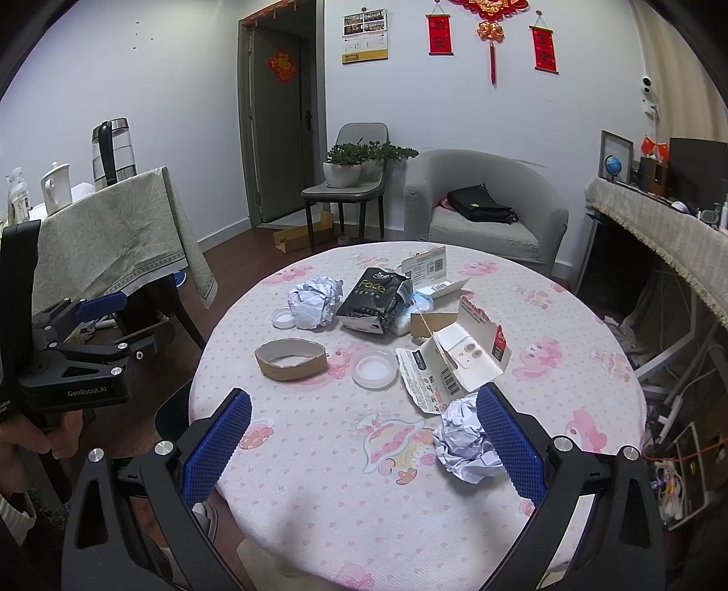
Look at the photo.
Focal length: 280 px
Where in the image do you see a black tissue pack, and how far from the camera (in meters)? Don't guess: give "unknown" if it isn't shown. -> (376, 298), 0.268 meters
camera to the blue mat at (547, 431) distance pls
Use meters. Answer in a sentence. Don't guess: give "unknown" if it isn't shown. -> unknown
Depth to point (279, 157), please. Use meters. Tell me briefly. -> Close to 2.334 meters.
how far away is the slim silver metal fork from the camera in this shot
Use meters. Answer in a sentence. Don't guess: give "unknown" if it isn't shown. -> unknown
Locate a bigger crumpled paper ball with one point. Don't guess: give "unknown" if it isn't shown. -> (314, 300)
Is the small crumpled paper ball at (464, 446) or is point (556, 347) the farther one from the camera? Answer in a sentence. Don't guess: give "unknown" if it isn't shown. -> It's point (556, 347).
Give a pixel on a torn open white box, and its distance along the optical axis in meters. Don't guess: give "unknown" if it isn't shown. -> (460, 359), 0.211 meters
